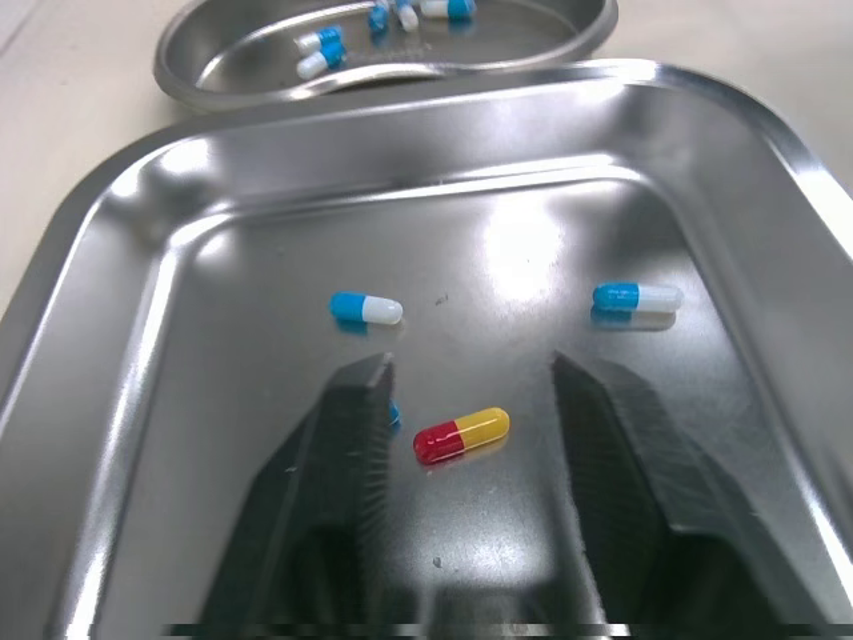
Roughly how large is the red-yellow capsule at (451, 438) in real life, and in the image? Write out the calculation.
Actual size ≈ 2.4 cm
Endpoints: (414, 451), (509, 419)
Size in pixels = √((509 - 414)² + (451 - 419)²) = 100 px
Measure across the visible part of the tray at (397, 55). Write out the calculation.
Actual size ≈ 17.0 cm
Endpoints: (156, 55), (587, 55)
Size in pixels = 587 - 156 = 431 px
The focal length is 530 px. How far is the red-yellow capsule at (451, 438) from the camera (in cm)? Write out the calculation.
Depth = focal length · actual size / size in pixels = 530 · 2.4 / 100 = 12.7 cm
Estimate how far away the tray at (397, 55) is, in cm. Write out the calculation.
Depth = focal length · actual size / size in pixels = 530 · 17.0 / 431 = 20.9 cm
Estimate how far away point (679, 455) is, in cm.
6.4
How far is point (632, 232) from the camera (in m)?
0.157
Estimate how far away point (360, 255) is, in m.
0.165
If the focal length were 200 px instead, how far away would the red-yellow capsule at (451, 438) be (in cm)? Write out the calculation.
Depth = focal length · actual size / size in pixels = 200 · 2.4 / 100 = 4.8 cm
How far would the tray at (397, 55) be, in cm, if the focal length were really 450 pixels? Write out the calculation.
Depth = focal length · actual size / size in pixels = 450 · 17.0 / 431 = 17.7 cm
